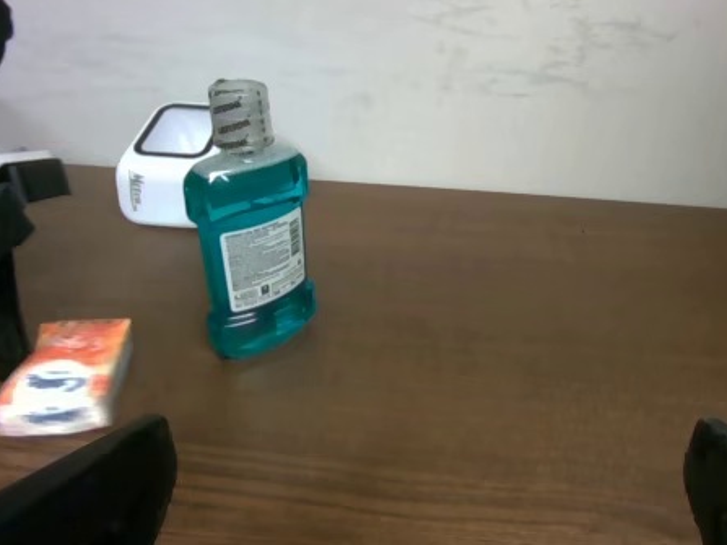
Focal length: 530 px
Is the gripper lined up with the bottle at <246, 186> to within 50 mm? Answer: no
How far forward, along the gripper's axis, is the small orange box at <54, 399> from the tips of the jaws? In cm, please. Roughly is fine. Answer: 15 cm
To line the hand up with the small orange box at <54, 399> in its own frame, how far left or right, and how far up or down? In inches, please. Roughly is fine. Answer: 8 in left, 5 in down
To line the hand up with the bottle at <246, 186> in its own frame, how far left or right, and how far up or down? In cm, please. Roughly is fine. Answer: 11 cm left, 2 cm down
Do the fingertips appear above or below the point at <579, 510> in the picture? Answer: above
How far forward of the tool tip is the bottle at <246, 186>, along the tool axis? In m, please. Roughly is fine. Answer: 0.22 m
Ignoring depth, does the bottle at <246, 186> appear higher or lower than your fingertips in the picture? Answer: higher
